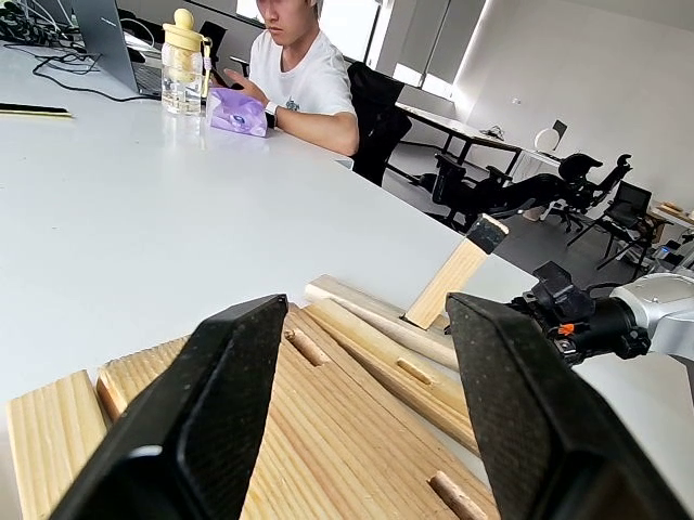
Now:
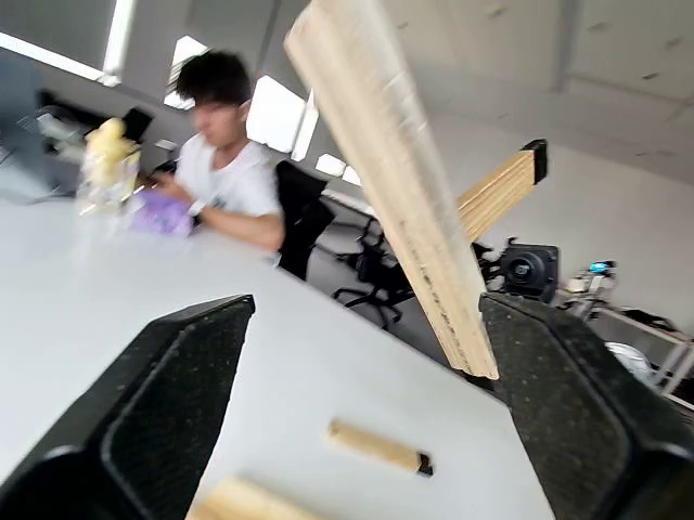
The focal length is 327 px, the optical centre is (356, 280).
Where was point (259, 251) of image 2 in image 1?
[333, 155]
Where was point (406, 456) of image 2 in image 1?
hidden
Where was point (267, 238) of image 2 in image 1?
[340, 142]
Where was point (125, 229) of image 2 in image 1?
[206, 127]
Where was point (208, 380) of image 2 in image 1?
on the gripper
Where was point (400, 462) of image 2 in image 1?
hidden
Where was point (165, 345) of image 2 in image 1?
on the gripper
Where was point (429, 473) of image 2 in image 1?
hidden
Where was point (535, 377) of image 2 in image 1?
on the gripper
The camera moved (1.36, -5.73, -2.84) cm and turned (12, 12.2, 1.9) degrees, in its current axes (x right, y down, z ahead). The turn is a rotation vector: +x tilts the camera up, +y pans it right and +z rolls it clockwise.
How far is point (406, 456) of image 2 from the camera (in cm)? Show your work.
Match in image 1: hidden, so can't triangulate
Depth by eye ~ 36.7 cm
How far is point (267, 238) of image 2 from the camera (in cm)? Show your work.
Match in image 1: (340, 142)
Lens distortion: small
Corrected for the turn = (340, 142) rotated by (-12, -12.2, -1.9) degrees = (268, 216)
Parallax in y = 216 - 238 = -22 px
Pixels from centre = 216 - 280 = -64 px
Depth = (focal length * move down - pixels from centre * move ahead) / parallax = (327 * (-5.73) - (-64) * (-2.84)) / (-22) = (-1873.71 - 181.76) / (-22) = -2055.47 / (-22) = 93.4 cm
